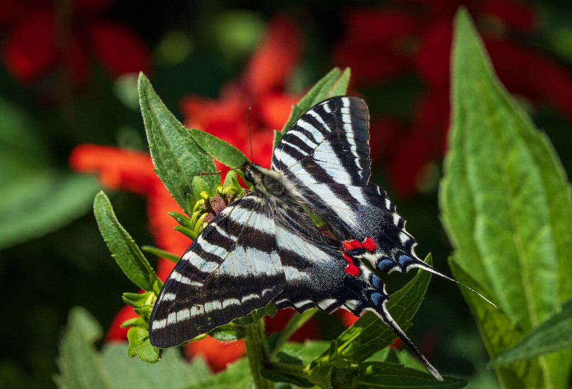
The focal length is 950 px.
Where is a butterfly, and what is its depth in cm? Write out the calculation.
Pixel: (291, 238)
Edge pixels: (151, 342), (368, 178)
Size in pixels = sqrt((368 - 151)^2 + (342 - 178)^2) = 272 px
Real size: about 6.3 cm
Distance from the camera = focal length * real size / size in pixels = 950 * 6.3 / 272 = 22.0 cm
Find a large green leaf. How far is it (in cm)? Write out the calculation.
Pixel: (172, 147)
Edge pixels: (139, 74), (191, 212)
Size in pixels = sqrt((191 - 139)^2 + (212 - 74)^2) = 147 px
Real size: about 3.3 cm
Distance from the camera = focal length * real size / size in pixels = 950 * 3.3 / 147 = 21.3 cm
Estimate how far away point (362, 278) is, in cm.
21.2
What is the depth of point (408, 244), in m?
0.224
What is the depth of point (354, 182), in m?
0.234
